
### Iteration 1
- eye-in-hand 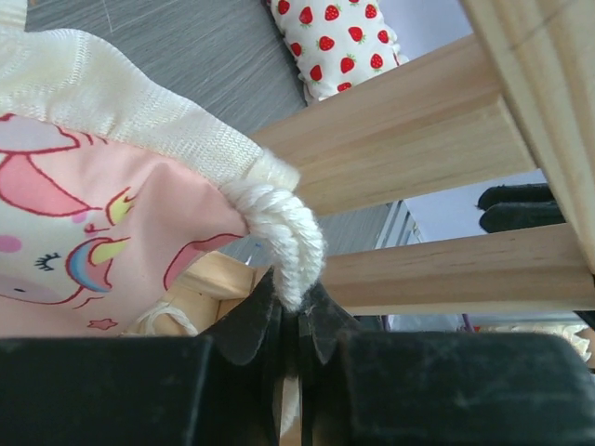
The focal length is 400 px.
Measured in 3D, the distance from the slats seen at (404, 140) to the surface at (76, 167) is 0.06 m.

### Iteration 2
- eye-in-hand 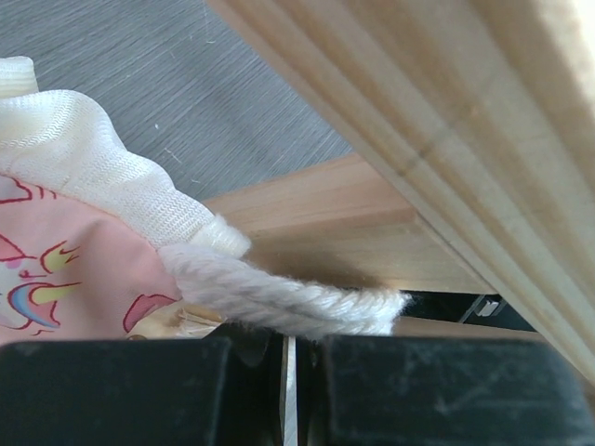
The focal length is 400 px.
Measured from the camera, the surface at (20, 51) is 0.26 m away.
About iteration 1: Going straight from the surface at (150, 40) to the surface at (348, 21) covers 0.23 m.
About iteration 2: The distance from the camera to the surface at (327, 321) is 0.09 m.

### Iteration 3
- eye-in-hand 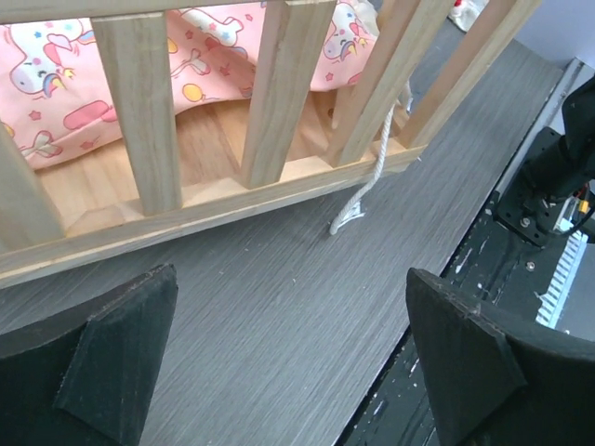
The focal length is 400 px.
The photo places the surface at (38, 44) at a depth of 0.22 m.
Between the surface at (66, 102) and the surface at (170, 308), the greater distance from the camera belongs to the surface at (66, 102).

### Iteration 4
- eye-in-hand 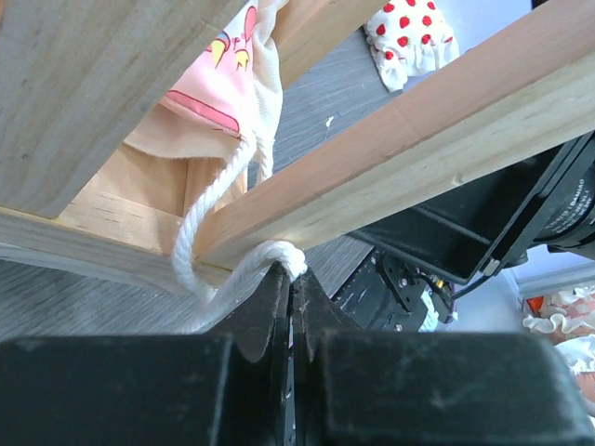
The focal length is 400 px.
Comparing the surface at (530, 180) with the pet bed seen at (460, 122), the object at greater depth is the surface at (530, 180).
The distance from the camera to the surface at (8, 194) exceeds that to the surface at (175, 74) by 0.04 m.
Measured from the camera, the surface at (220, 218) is 0.14 m away.
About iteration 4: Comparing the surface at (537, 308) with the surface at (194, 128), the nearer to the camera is the surface at (194, 128).
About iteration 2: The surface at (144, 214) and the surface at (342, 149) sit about 0.35 m from each other.
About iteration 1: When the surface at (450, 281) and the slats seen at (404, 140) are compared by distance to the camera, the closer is the slats seen at (404, 140).
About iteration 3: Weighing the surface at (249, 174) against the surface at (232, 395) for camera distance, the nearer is the surface at (249, 174).
